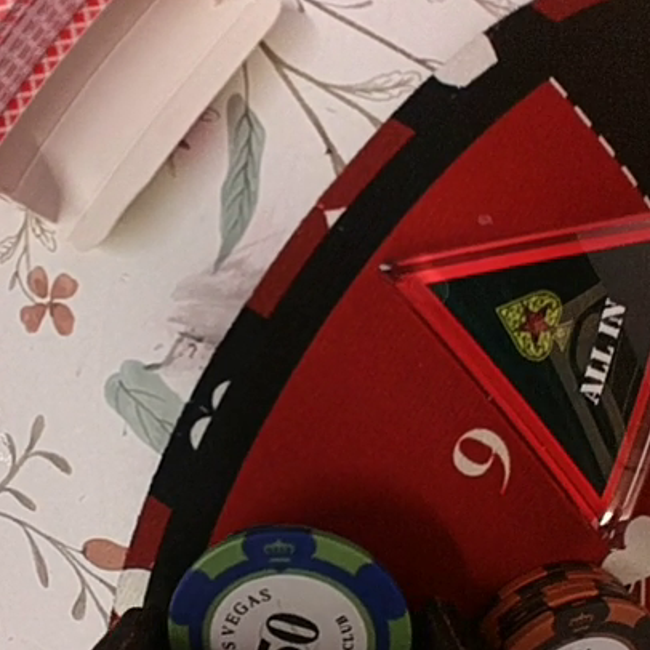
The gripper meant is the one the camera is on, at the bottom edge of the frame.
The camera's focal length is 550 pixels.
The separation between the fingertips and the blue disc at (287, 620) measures 2 centimeters.
